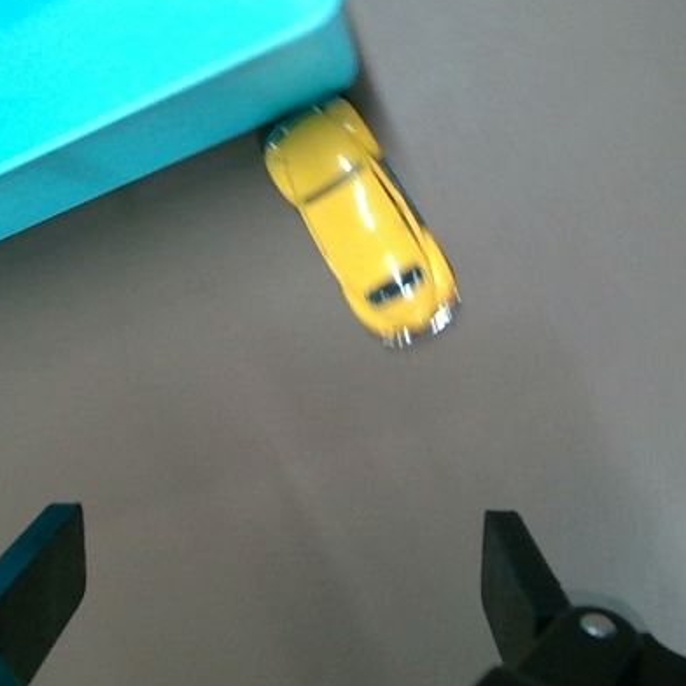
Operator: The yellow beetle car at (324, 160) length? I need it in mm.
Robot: 116 mm
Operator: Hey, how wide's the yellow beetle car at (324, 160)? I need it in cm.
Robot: 4.5 cm
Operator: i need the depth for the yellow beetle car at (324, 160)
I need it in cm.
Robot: 29.6 cm
